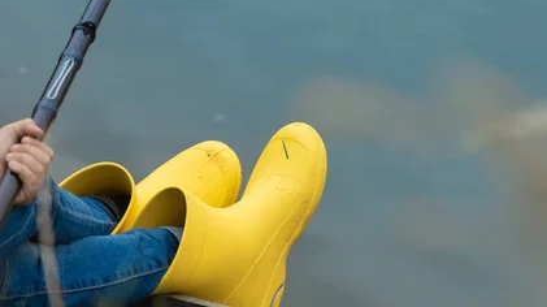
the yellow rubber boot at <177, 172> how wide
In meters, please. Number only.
0.08

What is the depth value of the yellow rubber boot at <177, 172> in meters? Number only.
1.98

